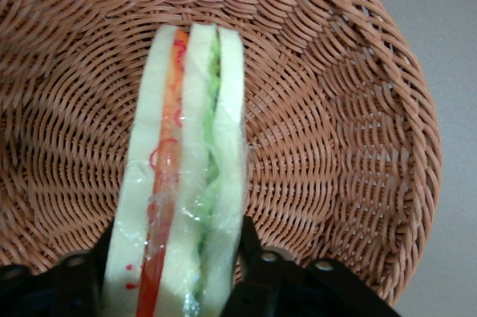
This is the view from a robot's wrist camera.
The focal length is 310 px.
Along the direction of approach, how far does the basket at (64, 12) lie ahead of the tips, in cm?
2.9
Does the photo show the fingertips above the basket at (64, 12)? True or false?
false
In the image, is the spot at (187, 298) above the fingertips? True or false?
false
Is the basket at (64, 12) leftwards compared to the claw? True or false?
true
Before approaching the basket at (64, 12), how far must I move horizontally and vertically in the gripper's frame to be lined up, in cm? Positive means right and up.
(-7.6, 11.5)
